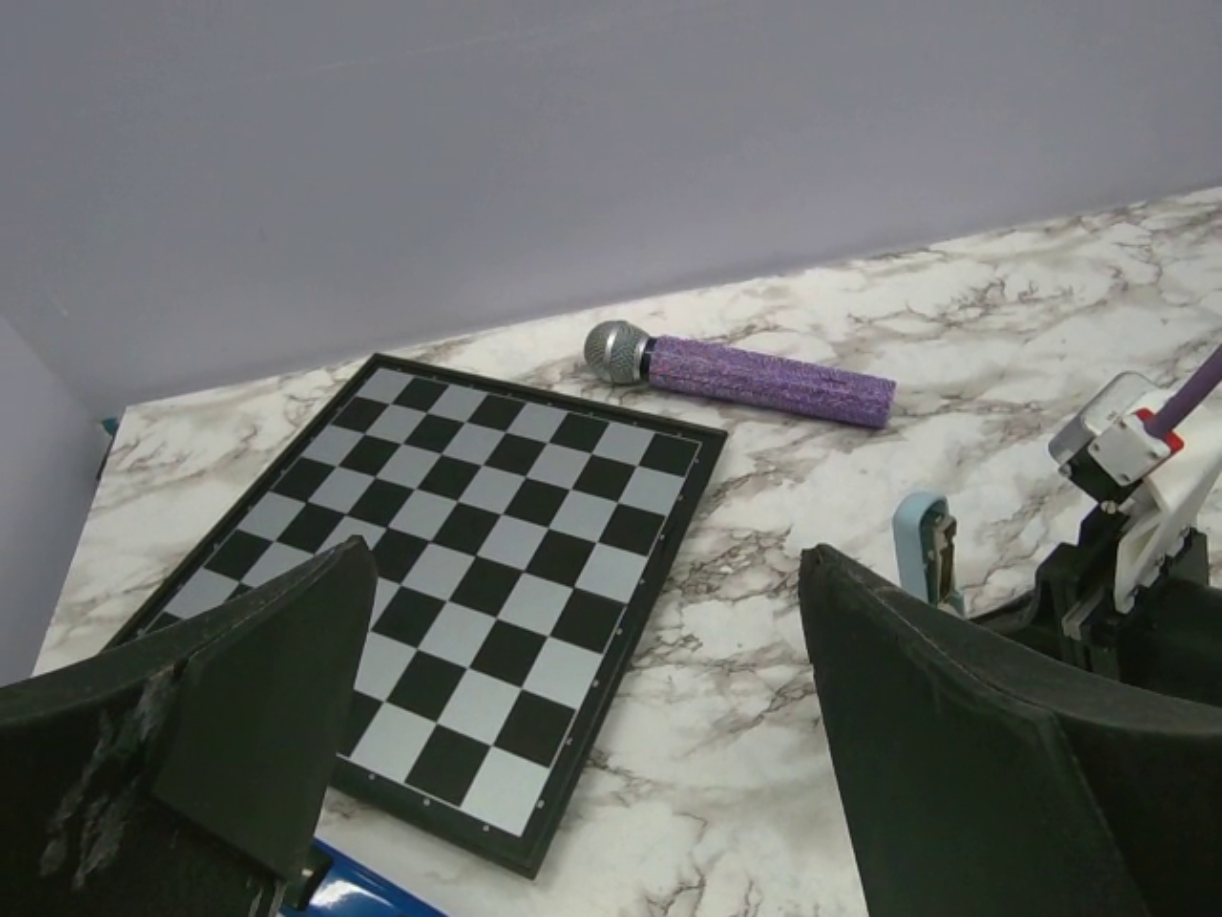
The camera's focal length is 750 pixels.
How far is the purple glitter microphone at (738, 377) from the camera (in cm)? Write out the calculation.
Physical span ≈ 23.7 cm
Edges: (584, 344), (888, 411)
Span in the image = √((888 − 584)² + (411 − 344)²) = 311 px
Depth = focal length × physical span / span in the image = 750 × 23.7 / 311 = 57.2 cm
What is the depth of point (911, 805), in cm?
9.3
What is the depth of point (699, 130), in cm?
60.1
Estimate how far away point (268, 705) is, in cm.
10.6
